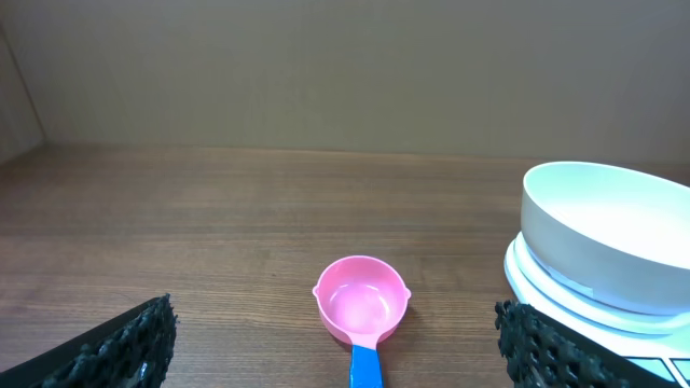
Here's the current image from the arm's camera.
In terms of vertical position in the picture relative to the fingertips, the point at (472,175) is further up.
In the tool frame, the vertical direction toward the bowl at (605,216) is down.
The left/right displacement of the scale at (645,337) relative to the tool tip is 0.232 m right.
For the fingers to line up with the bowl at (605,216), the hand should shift 0.264 m right.
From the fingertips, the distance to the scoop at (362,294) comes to 0.232 m.
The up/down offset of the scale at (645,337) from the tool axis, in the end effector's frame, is 0.144 m down.
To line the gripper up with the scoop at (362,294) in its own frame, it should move 0.016 m right and 0.150 m down.
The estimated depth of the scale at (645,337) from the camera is 0.267 m.
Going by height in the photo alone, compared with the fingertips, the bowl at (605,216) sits higher.
